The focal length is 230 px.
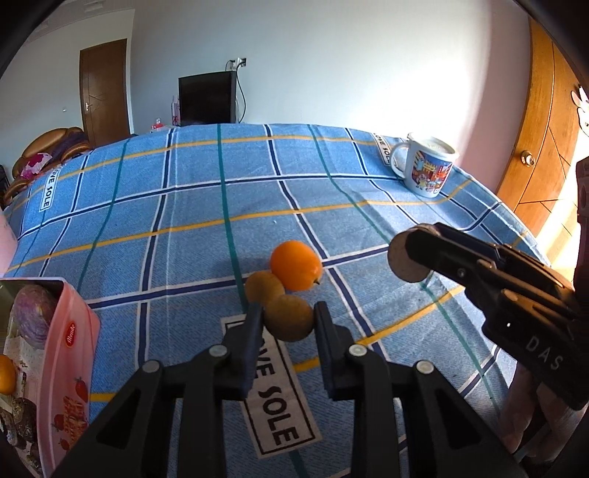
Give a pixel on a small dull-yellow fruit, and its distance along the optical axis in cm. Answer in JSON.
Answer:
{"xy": [288, 318], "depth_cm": 10.8}

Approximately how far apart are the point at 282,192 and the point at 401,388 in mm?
253

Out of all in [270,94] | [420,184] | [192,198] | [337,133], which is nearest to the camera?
[192,198]

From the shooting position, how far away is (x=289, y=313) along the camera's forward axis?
4.27 inches

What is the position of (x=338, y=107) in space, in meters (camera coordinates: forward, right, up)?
(1.033, 0.278, 0.794)

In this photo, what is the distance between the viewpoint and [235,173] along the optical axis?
28.6 centimetres

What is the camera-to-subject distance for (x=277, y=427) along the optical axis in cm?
9.8

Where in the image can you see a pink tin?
(55, 368)

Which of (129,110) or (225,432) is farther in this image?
(129,110)

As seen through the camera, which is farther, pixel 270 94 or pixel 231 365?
pixel 270 94

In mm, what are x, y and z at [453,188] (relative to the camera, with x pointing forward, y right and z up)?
(340, 322, 124)

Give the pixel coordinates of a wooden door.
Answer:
[545,147]

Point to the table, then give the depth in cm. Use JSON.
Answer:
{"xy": [184, 221], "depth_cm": 21.9}

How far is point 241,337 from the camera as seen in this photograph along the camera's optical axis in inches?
3.46

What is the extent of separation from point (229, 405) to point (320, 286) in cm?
11.2

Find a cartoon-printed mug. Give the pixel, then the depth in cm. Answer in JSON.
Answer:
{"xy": [427, 167], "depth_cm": 30.2}

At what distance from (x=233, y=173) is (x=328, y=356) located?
10.52 inches

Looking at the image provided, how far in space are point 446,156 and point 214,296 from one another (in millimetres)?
380

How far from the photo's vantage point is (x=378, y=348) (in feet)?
0.457

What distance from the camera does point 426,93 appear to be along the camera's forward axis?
708 mm

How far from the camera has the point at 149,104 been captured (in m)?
2.224

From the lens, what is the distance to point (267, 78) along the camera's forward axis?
1.151m
